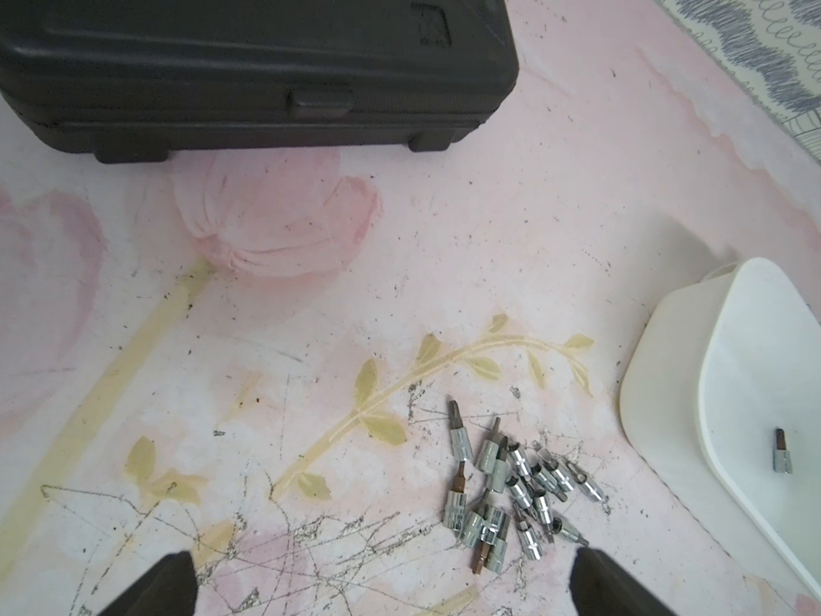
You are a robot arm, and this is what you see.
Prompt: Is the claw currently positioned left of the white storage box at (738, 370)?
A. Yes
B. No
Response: A.

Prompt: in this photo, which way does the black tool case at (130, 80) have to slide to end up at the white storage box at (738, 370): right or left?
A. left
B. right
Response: B.

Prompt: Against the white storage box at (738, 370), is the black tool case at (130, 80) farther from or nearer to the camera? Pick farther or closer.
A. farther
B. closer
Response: B.

